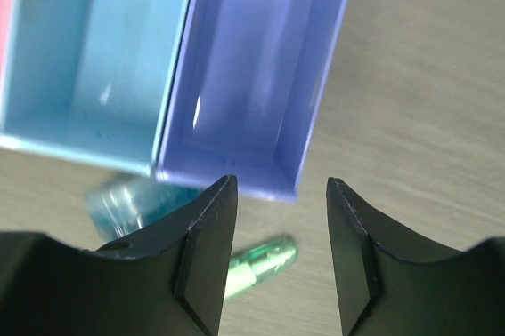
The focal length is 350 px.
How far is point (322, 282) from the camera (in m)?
0.28
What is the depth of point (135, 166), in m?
0.17
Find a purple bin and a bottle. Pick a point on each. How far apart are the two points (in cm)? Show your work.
Purple bin: at (257, 43), depth ≈ 23.9 cm
Bottle: at (257, 264), depth ≈ 26.1 cm
Offset in the image plane ≈ 15.9 cm
Depth offset = 26.1 − 23.9 = 2.2 cm
Straight-line distance = √(offset in the image plane² + depth offset²) = √(15.9² + 2.2²) = 16.1 cm
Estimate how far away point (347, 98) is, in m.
0.26
